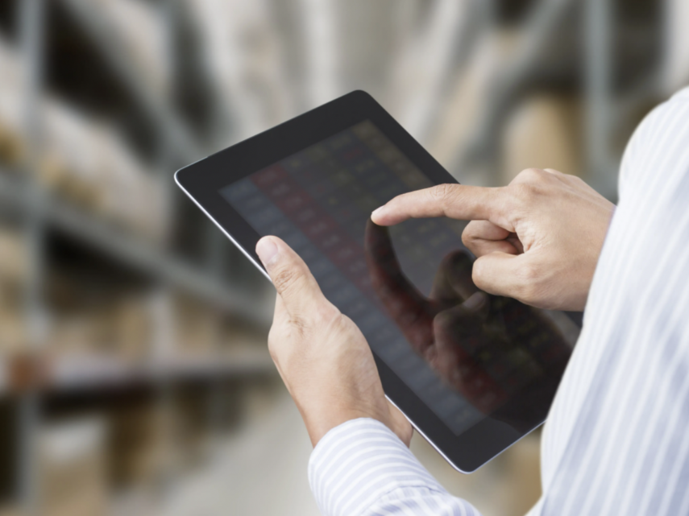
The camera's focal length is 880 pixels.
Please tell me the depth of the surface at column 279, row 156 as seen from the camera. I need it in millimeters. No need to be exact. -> 501 millimeters
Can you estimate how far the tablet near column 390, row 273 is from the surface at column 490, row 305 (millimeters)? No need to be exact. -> 59 millimeters
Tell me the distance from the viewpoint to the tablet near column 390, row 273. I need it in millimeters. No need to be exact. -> 484 millimeters
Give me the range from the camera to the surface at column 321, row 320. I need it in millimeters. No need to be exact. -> 451 millimeters
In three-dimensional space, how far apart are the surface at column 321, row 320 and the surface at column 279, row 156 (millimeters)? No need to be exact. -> 106 millimeters
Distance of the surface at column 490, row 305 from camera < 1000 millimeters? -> yes
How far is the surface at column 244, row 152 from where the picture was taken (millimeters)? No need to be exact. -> 496 millimeters
